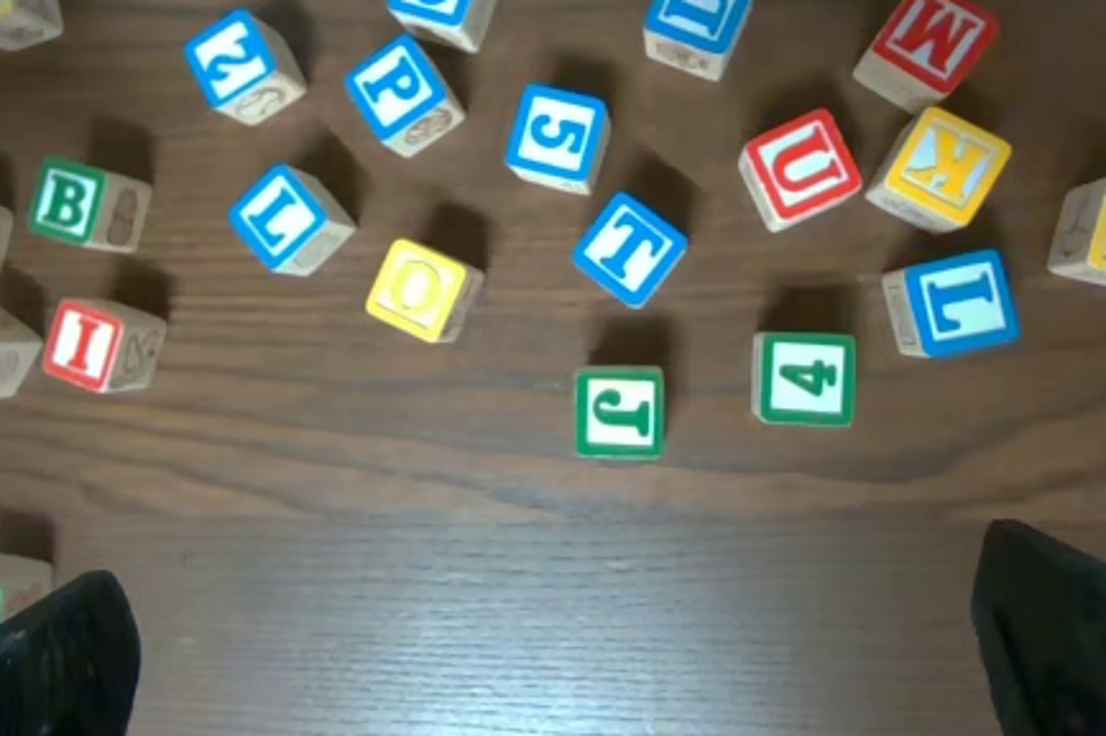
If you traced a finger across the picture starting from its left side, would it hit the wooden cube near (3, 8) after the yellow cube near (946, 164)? no
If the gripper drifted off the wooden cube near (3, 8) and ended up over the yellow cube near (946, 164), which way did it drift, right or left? right
